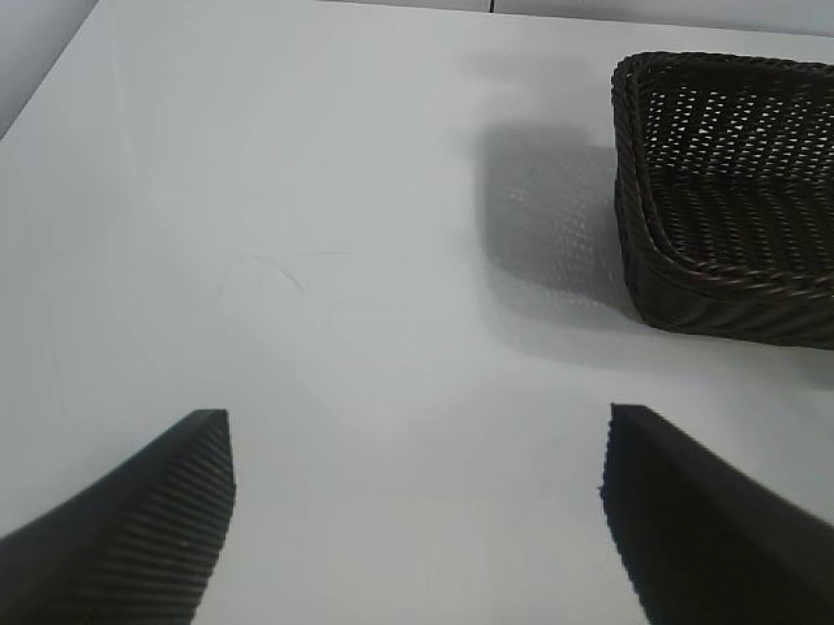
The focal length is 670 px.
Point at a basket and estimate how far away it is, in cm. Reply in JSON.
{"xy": [725, 194], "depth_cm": 50.0}
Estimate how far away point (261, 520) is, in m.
0.34
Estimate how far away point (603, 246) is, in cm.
47.9
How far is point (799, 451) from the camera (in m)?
0.39
